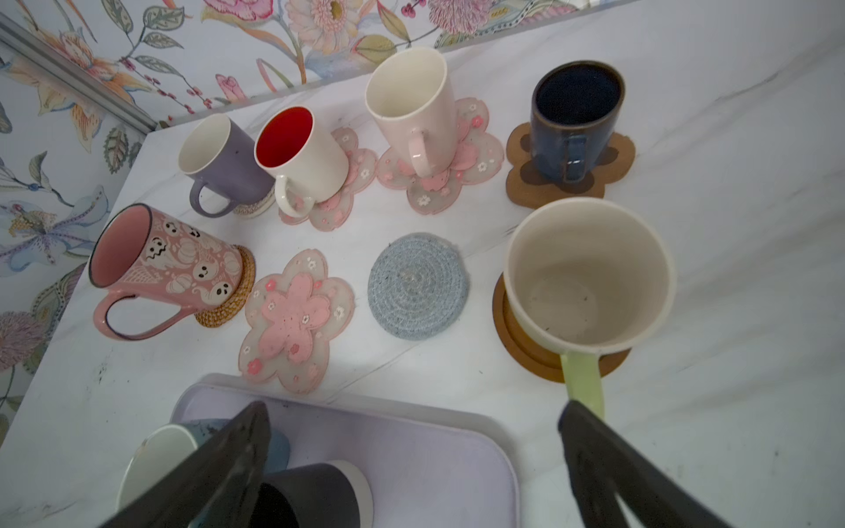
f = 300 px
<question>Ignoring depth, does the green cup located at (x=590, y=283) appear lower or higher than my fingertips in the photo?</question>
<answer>higher</answer>
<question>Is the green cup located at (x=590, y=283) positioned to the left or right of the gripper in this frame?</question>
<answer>right</answer>
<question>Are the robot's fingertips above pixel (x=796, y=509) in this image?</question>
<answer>yes</answer>
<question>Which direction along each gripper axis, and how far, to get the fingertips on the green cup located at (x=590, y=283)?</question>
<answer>146 mm right, then 41 mm down, then 136 mm forward</answer>
